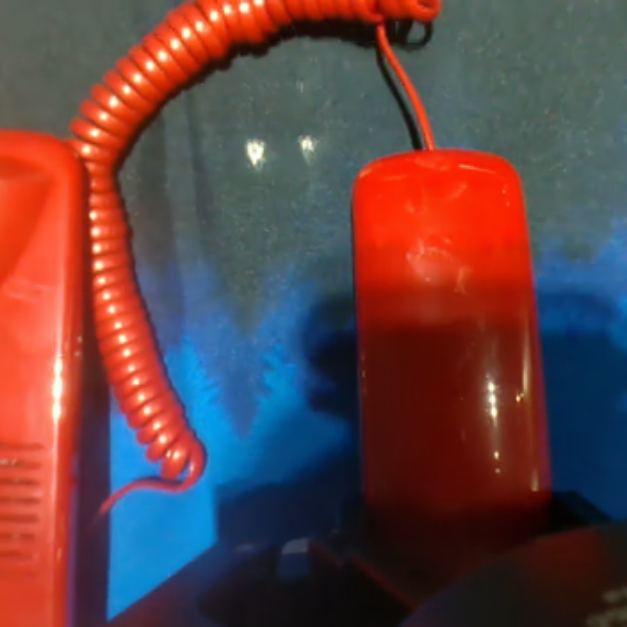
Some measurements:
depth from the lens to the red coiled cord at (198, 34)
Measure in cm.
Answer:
23.0 centimetres
